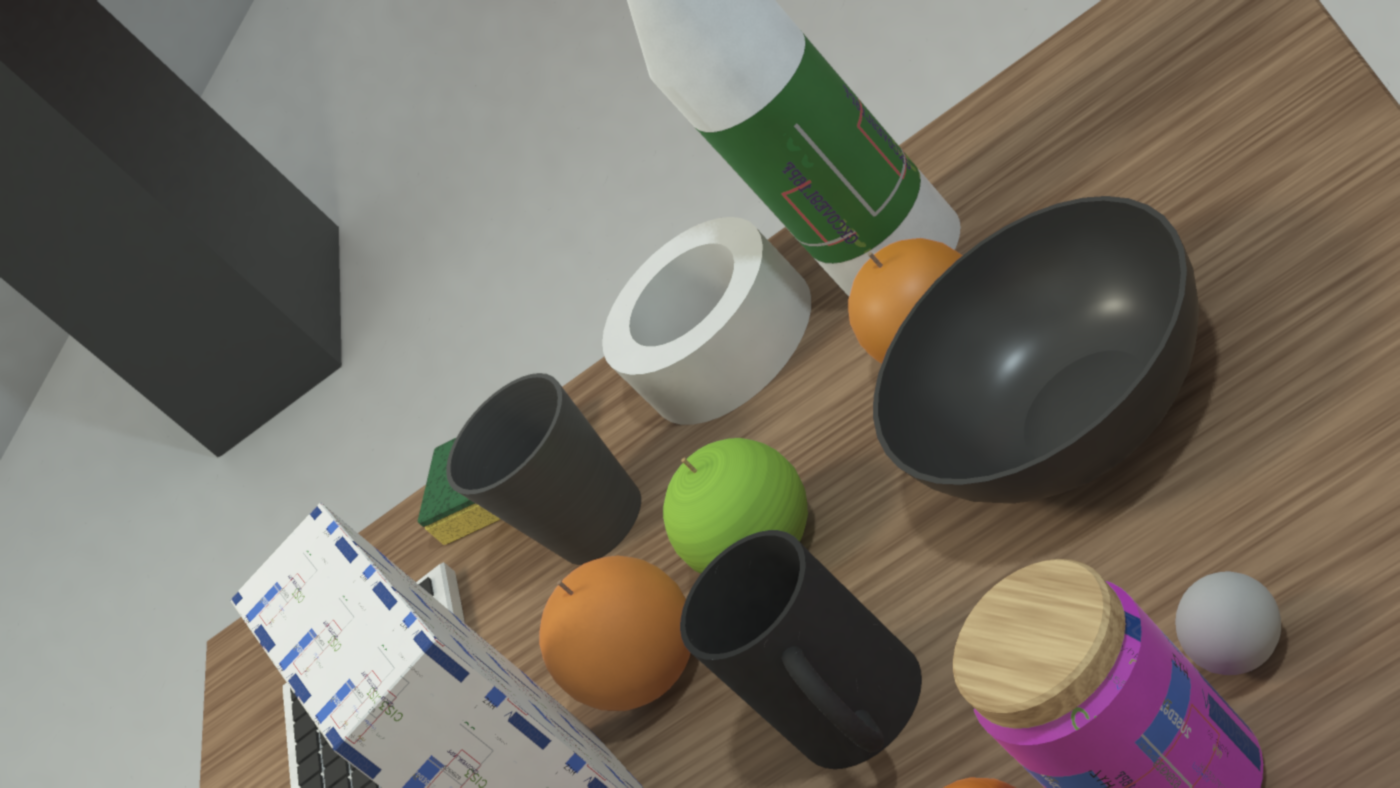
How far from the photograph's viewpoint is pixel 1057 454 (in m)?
1.07

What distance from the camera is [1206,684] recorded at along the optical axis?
0.94 meters

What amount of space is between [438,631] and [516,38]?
265.5 centimetres

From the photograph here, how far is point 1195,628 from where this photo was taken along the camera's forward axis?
978 mm

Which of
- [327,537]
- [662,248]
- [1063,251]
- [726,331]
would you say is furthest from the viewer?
[662,248]

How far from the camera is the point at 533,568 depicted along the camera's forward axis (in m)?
1.38

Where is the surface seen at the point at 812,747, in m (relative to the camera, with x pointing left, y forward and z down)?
(-0.052, 1.107, 0.164)

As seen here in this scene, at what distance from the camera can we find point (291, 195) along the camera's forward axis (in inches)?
137.66

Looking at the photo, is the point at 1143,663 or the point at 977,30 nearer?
the point at 1143,663

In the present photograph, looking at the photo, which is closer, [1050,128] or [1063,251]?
[1063,251]

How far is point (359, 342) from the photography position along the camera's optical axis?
10.845 ft

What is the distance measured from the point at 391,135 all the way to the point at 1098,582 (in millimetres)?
2883

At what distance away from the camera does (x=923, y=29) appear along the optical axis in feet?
9.46

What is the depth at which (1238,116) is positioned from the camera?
123.6cm

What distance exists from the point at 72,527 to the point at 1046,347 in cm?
257.0

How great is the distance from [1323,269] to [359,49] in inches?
119.43

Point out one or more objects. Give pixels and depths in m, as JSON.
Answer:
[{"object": "jar", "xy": [1095, 688], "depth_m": 0.890}]

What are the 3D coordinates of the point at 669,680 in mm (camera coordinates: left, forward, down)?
(15, 1211, 145)
